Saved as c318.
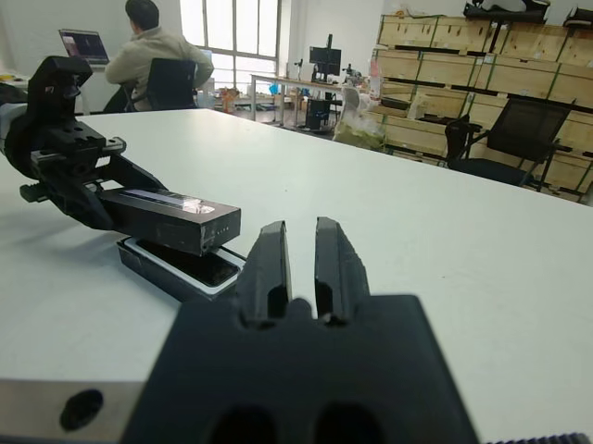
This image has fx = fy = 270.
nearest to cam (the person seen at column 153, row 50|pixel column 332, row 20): the person seen at column 153, row 50
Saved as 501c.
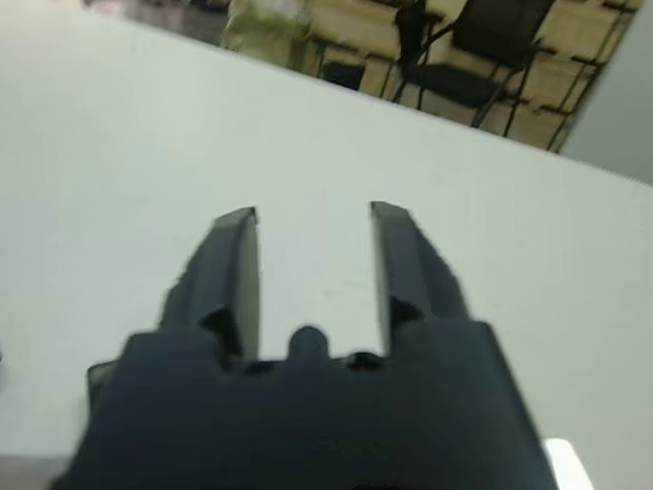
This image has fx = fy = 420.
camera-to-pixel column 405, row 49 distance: 214.9 centimeters
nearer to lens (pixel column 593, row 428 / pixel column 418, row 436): pixel column 418, row 436
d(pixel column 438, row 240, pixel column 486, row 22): 232.4 centimeters
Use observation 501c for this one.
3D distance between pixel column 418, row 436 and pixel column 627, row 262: 43.2 centimeters
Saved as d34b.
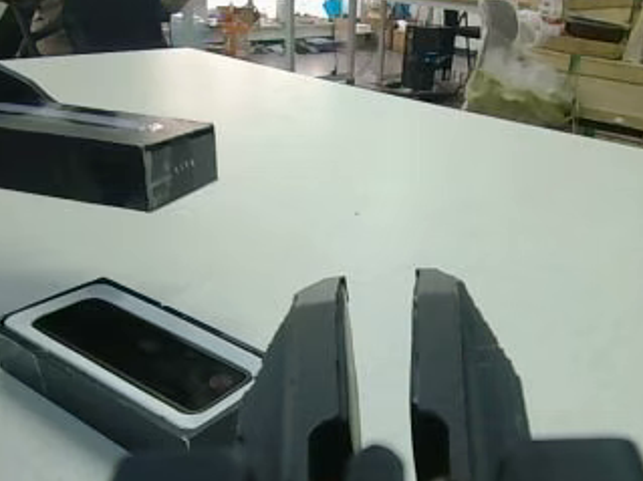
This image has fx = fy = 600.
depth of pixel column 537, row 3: 284.3 centimeters
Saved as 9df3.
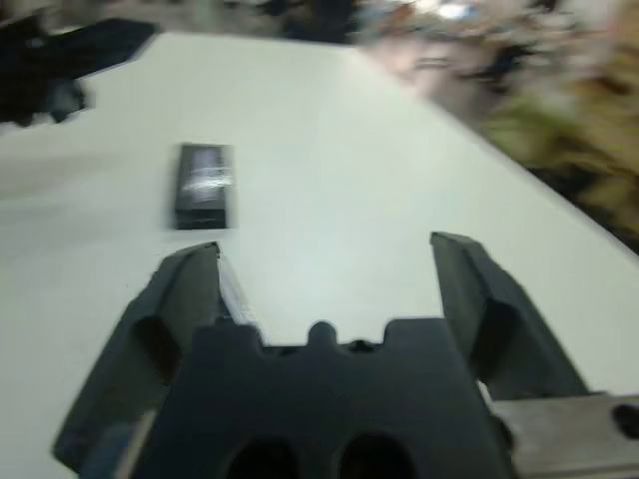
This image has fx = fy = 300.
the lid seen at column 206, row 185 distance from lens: 29.2 centimeters
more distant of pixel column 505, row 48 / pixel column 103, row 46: pixel column 505, row 48
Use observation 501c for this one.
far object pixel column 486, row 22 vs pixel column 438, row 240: pixel column 486, row 22
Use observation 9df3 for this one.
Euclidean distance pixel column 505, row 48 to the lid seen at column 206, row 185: 403.4 centimeters
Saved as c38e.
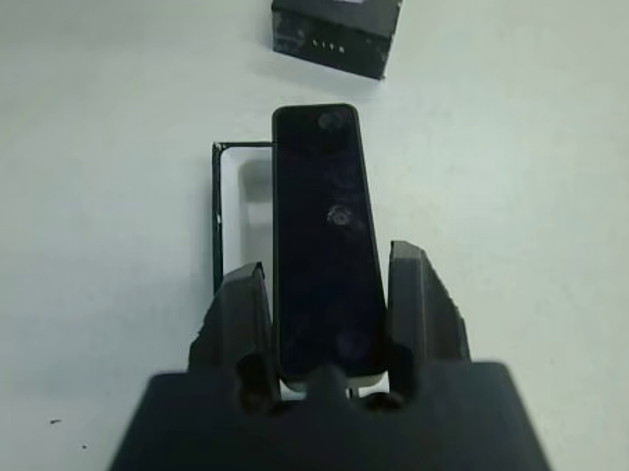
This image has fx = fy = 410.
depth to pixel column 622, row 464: 15.9 centimeters
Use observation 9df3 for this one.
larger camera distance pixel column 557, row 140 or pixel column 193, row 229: pixel column 557, row 140
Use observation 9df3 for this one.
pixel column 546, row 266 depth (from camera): 37.0 centimeters
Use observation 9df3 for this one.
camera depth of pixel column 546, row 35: 243.1 centimeters
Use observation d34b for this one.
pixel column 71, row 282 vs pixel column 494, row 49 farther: pixel column 494, row 49
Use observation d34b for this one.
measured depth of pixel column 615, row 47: 269.4 centimeters
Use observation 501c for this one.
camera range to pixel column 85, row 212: 28.7 centimeters
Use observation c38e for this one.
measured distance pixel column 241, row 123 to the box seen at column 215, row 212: 5.6 centimeters
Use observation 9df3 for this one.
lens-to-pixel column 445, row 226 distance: 38.0 centimeters
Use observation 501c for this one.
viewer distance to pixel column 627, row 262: 39.2 centimeters
